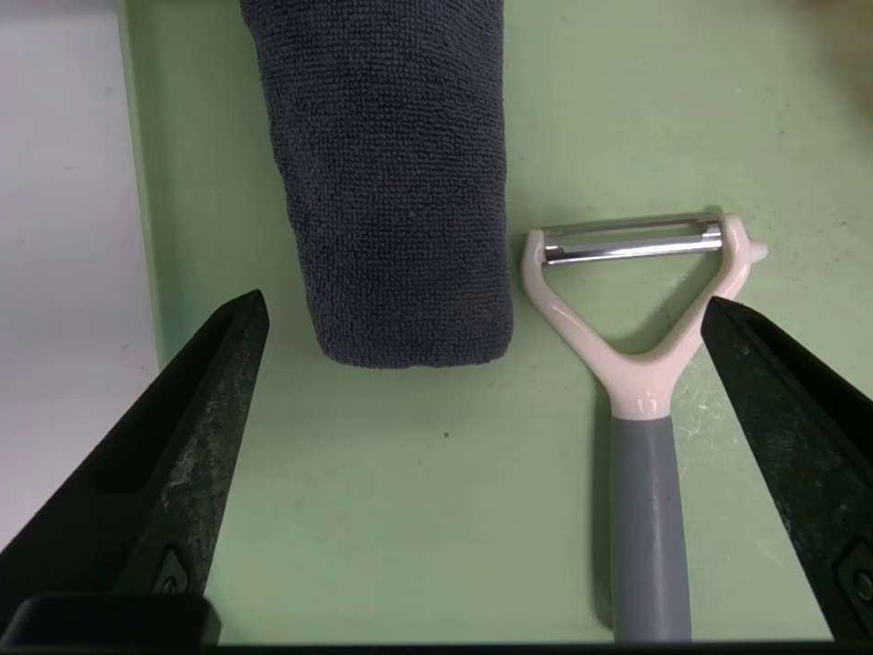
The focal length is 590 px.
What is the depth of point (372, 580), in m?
0.204
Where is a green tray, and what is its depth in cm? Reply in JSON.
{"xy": [368, 508], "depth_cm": 20.0}
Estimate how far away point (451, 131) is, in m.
0.138
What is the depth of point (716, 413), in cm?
18.7
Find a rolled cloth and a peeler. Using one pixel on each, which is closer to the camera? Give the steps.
Rolled cloth: at (396, 183), depth ~ 13.8 cm
Peeler: at (645, 364), depth ~ 17.4 cm
Depths: 13.8 < 17.4
Answer: rolled cloth
